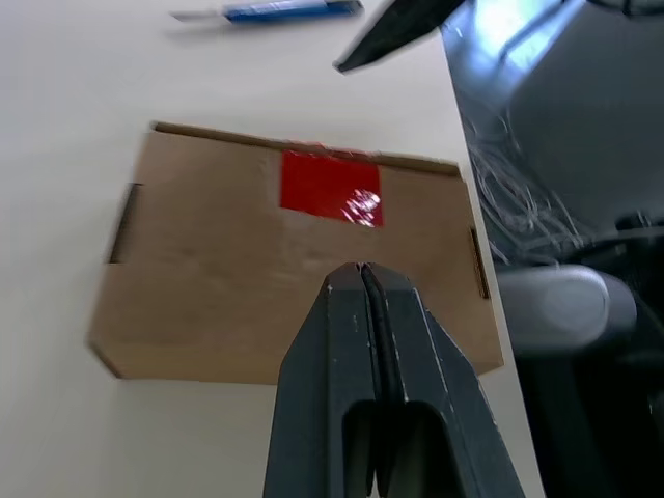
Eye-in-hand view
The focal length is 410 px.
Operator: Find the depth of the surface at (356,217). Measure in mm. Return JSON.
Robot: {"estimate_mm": 157}
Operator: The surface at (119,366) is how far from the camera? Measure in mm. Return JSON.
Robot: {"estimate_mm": 147}
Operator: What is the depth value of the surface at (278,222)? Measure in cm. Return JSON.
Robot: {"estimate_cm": 14.8}
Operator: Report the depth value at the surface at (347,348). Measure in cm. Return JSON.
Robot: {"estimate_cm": 6.2}
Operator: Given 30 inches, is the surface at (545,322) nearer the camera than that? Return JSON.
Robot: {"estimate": true}
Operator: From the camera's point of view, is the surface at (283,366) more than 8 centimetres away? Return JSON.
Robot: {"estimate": false}
